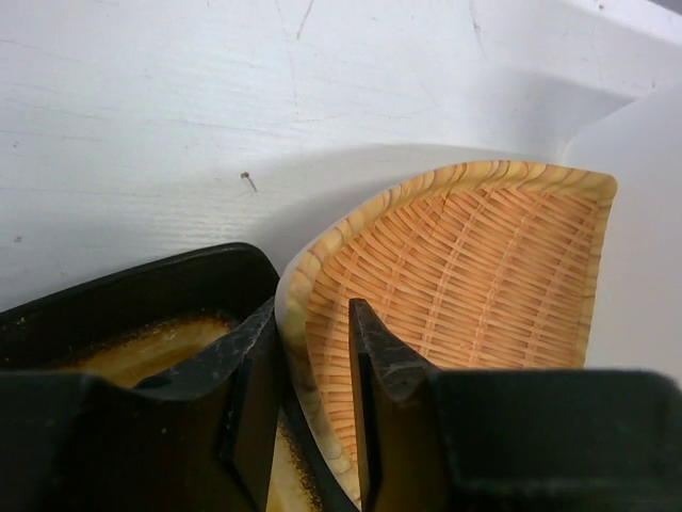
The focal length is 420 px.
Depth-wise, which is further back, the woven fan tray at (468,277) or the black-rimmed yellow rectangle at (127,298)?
The woven fan tray, it's more distant.
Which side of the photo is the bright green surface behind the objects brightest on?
The surface behind the objects isn't bright green; it is white or pale grey.
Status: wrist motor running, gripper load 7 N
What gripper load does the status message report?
The status message reports a gripper load of 7 N.
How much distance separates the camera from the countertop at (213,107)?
The depth is 17.6 cm.
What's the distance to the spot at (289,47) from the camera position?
It's about 19.2 cm away.
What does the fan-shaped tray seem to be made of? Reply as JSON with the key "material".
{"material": "woven wicker or bamboo"}
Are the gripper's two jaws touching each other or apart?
Apart
